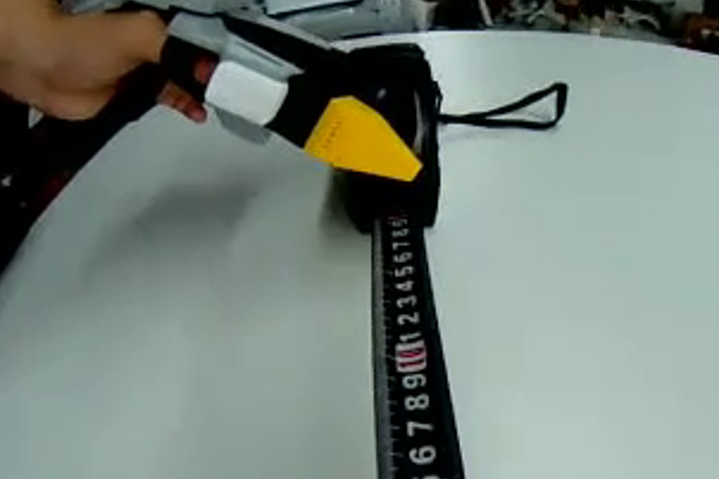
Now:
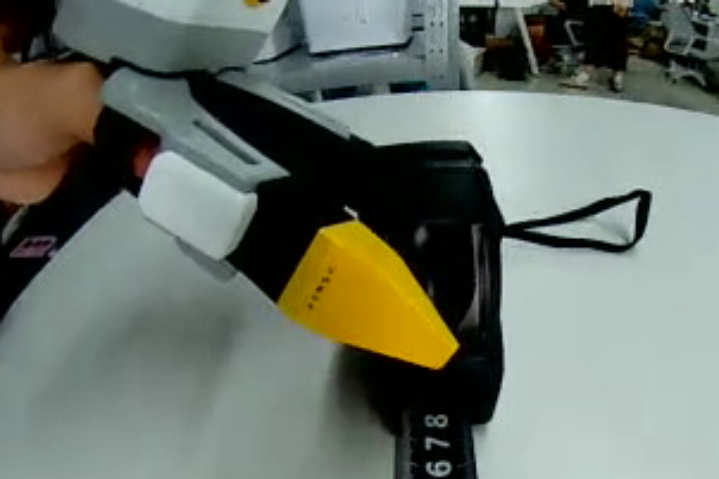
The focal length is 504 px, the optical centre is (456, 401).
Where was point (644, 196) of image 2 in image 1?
[562, 87]
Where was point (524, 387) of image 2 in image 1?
[468, 202]
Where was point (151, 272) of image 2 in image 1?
[167, 171]
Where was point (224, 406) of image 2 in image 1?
[244, 236]
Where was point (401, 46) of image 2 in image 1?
[355, 2]
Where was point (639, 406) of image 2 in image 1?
[554, 210]
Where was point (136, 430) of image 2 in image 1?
[172, 262]
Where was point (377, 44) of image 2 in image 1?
[332, 1]
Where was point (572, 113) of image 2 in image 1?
[522, 46]
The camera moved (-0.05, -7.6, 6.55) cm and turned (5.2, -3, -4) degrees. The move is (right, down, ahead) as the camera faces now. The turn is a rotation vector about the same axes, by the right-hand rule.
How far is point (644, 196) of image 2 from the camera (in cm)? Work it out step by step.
Same point in image 1: (562, 87)
Lens distortion: too large to triangulate
Depth by eye ≈ 25.4 cm
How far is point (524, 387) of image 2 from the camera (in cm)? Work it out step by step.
Same point in image 1: (468, 202)
Lens distortion: too large to triangulate
Depth by eye ≈ 19.6 cm
